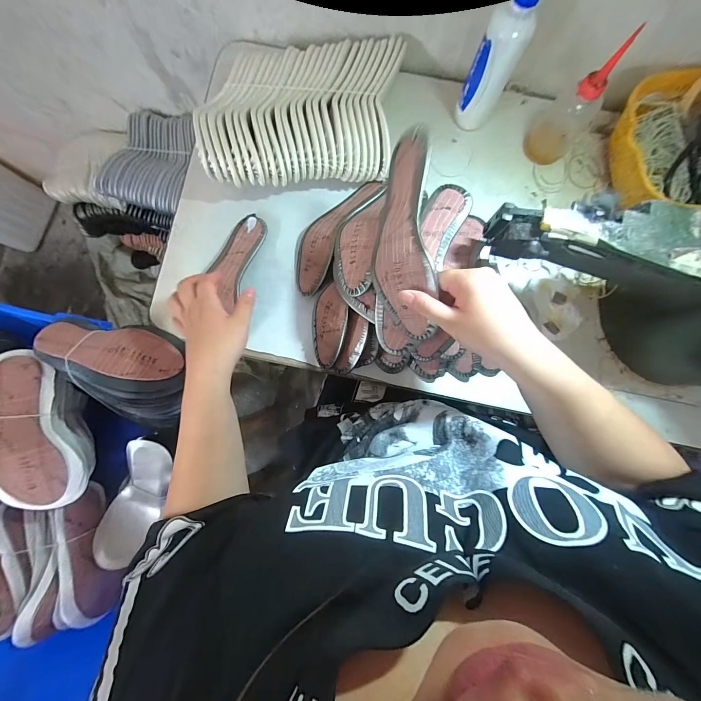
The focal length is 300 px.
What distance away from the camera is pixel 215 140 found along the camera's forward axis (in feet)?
1.362

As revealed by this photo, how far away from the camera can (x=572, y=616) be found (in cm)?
15.2

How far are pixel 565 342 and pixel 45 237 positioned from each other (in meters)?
1.837

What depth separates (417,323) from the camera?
0.345 meters

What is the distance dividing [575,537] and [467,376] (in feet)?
0.926

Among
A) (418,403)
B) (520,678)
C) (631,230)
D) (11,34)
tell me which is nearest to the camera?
(520,678)

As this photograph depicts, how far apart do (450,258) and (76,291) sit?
1.568 meters

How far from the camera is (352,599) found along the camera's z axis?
180 mm

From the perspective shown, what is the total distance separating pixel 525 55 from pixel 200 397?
67.6 centimetres

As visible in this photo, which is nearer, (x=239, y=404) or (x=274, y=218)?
(x=274, y=218)

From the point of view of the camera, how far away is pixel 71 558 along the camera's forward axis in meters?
0.499

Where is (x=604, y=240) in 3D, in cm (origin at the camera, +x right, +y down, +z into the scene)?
(25.4, -11.0, 30.4)

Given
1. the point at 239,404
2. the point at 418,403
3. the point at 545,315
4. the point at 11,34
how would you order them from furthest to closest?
the point at 239,404 → the point at 11,34 → the point at 545,315 → the point at 418,403

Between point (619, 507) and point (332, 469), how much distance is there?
0.755ft

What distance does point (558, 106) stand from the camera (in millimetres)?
430

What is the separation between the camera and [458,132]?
1.642ft

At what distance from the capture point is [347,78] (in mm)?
451

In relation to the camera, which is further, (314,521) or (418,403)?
(418,403)

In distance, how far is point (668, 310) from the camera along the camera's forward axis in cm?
40.9

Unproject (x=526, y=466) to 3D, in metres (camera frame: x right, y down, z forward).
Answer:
(0.150, 0.099, 0.258)

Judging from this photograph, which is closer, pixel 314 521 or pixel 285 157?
pixel 314 521

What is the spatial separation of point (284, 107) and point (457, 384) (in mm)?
549

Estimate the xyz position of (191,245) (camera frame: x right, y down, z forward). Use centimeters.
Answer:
(-25.8, -17.0, 49.3)
